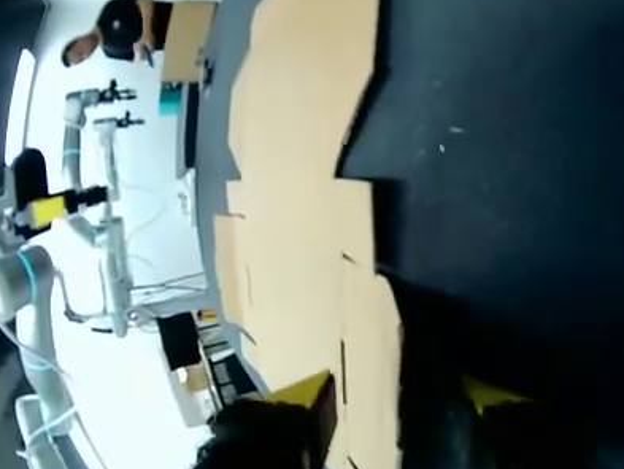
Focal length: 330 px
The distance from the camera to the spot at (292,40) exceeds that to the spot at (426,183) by 97 mm.
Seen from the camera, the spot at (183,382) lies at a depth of 2867 mm.
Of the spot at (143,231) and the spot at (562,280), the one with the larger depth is the spot at (143,231).
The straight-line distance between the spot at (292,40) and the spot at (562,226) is 210 mm.
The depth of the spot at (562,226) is 65 mm.
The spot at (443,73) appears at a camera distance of 96 mm.
